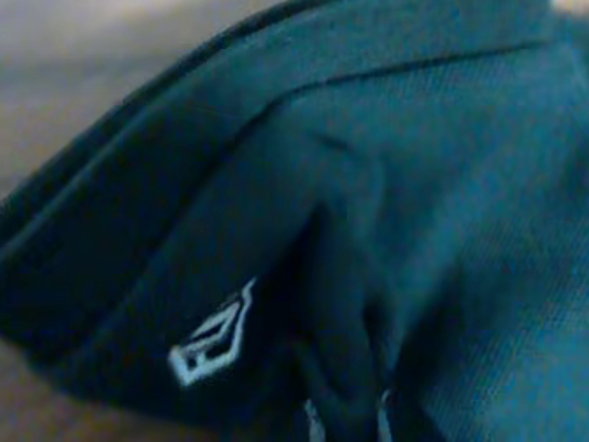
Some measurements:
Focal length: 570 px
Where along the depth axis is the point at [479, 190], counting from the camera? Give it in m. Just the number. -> 0.110
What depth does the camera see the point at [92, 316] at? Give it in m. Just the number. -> 0.089
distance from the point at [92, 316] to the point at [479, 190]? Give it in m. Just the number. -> 0.073
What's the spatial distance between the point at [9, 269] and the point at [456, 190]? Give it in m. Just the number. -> 0.077
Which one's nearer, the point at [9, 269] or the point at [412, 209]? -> point at [9, 269]
